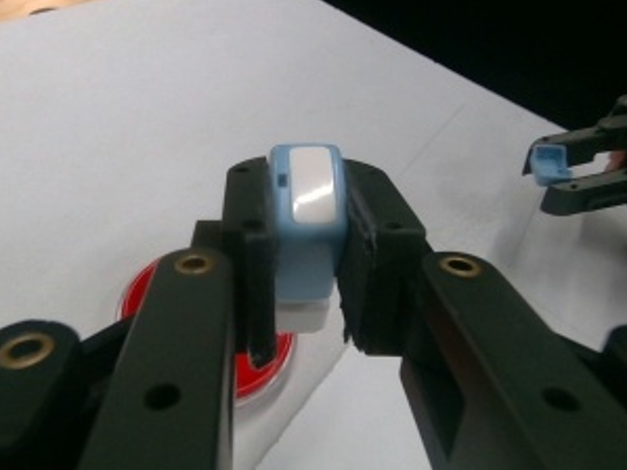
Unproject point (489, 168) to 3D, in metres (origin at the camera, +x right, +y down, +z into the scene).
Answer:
(0.138, -0.052, 0.376)

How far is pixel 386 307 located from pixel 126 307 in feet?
0.43

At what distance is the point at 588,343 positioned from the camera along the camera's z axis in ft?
0.92

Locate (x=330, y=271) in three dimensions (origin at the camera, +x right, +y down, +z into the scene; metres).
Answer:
(0.003, 0.008, 0.104)

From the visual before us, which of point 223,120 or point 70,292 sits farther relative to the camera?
point 223,120

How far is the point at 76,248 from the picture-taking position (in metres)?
0.21

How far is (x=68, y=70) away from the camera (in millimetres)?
297

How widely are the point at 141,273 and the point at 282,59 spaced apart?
26.6 centimetres

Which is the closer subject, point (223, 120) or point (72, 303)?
point (72, 303)

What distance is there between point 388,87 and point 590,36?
0.37 meters

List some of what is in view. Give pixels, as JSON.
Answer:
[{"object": "red dish", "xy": [139, 296]}]

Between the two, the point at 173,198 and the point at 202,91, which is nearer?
the point at 173,198

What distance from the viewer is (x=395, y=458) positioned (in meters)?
0.20

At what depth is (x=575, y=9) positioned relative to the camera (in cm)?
60.4

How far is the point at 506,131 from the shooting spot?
1.401ft

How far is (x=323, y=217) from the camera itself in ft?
0.32

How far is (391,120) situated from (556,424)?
350 mm

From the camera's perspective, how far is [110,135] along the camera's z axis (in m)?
0.27
